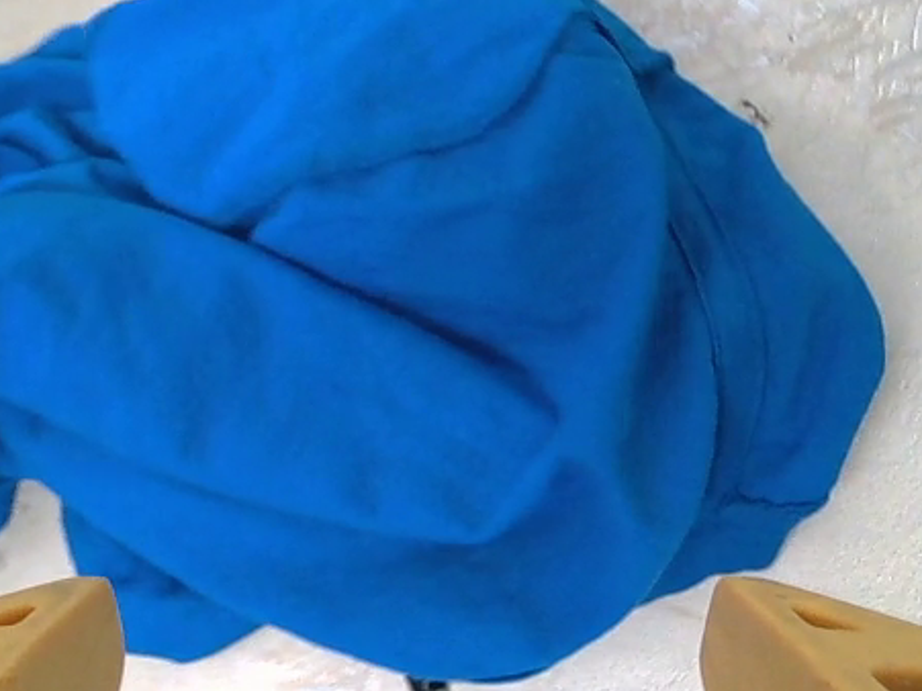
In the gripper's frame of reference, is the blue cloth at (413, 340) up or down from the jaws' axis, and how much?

down: 32 millimetres

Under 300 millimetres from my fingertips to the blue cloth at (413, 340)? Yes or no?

yes

